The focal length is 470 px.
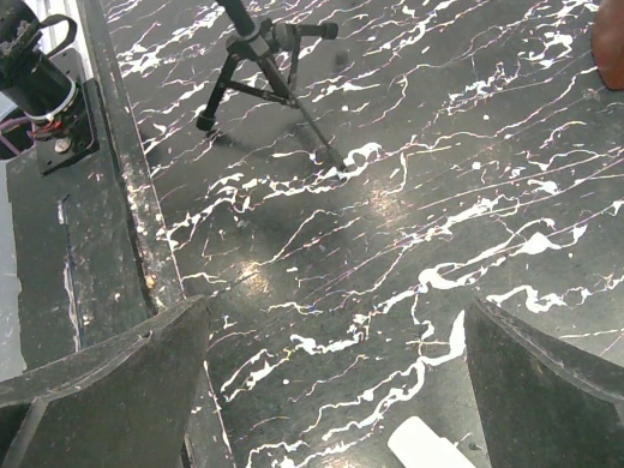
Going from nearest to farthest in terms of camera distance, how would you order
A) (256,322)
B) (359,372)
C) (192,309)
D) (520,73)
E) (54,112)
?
(192,309), (359,372), (256,322), (520,73), (54,112)

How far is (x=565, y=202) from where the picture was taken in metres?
0.327

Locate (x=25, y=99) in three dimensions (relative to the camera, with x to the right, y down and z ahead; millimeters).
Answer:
(-307, -145, 523)

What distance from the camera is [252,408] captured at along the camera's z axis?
328 millimetres

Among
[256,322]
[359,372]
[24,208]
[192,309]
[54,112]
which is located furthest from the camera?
[54,112]

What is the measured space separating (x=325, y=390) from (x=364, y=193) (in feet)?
0.518

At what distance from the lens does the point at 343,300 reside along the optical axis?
1.132 ft

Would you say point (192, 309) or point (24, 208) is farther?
point (24, 208)

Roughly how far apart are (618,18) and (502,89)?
9.4cm

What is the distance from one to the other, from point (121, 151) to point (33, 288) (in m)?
0.161

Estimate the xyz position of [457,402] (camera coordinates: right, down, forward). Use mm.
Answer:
(92, 106, 288)

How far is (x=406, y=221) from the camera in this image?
36.0 cm

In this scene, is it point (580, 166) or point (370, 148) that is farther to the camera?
point (370, 148)

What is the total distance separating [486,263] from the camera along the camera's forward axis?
0.324m

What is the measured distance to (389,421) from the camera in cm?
29.5

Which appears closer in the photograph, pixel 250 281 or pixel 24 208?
pixel 250 281

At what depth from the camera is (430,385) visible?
29.8 cm

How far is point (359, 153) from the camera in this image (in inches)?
15.98

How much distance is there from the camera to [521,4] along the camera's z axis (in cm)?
43.1

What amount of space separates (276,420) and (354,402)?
5.6 cm

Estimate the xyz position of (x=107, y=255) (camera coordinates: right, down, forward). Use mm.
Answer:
(-188, 20, 443)

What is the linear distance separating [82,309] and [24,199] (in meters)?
0.174
